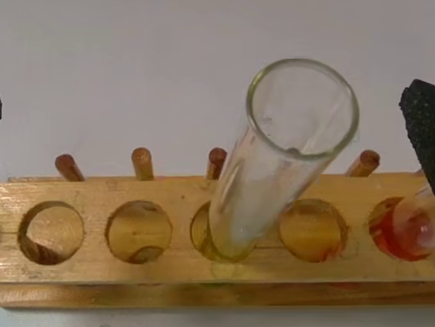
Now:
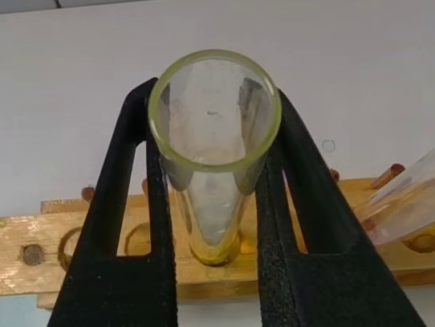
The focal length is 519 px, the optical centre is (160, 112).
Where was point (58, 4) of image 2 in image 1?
out of view
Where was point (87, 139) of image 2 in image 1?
[66, 111]
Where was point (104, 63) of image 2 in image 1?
[91, 28]
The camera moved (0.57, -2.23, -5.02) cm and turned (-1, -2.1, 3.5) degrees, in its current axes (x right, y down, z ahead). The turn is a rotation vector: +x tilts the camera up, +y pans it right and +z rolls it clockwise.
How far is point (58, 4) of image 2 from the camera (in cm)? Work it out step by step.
In image 1: out of view, so can't triangulate
Depth by eye ≈ 40.8 cm
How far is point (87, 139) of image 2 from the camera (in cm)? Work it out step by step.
In image 1: (66, 111)
Lens distortion: small
Without the rotation = (66, 111) rotated by (1, 2.1, -3.5) degrees = (85, 107)
Disparity in y = 107 - 139 = -32 px
Pixels from centre = 107 - 112 = -5 px
Depth = (focal length × move down - pixels from centre × move ahead) / disparity = (519 × (-2.23) - (-5) × (-5.02)) / (-32) = (-1157.37 - 25.1) / (-32) = -1182.47 / (-32) = 37.0 cm
